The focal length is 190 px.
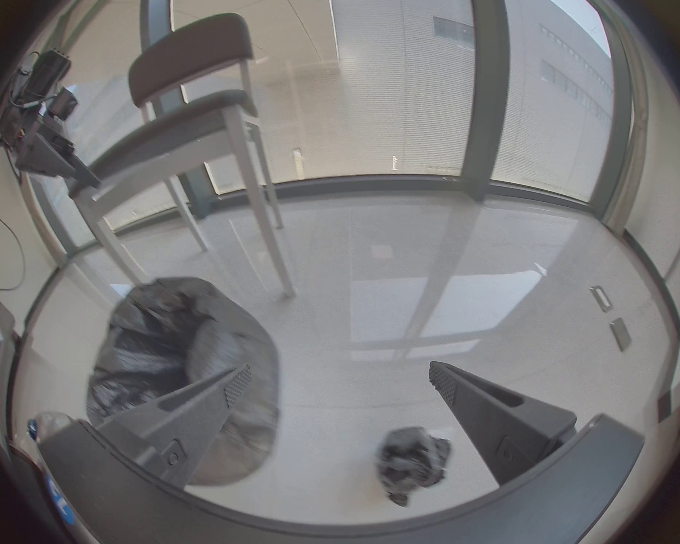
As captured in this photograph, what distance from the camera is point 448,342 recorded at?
355mm

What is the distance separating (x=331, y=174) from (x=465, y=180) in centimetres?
71.7

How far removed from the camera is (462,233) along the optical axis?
61.2cm

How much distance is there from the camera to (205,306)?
6.48 inches

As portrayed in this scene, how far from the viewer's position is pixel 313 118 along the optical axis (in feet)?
2.349

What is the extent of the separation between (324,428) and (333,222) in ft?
2.130

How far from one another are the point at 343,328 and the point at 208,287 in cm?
29.0

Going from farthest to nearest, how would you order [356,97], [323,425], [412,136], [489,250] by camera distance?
[412,136] → [356,97] → [489,250] → [323,425]

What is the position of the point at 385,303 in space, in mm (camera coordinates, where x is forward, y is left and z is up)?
(443, -109, -76)

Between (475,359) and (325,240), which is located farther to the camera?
(325,240)

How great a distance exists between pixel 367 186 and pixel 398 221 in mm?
306

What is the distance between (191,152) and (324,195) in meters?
0.749

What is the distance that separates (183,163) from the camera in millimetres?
208

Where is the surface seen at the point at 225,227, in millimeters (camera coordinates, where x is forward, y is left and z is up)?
(788, 535, 208)

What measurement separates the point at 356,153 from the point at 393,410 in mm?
996

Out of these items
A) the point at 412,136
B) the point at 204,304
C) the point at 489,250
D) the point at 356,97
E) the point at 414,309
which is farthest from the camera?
the point at 412,136

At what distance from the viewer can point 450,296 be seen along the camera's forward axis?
1.431ft

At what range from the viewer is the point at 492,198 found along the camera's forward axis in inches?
32.10

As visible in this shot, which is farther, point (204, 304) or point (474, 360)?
point (474, 360)

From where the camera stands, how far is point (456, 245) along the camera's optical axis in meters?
0.568

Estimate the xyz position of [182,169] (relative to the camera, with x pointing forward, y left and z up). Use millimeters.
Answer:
(212, 242, 157)

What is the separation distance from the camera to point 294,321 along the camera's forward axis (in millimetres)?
431

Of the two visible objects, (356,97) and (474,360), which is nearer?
(474,360)
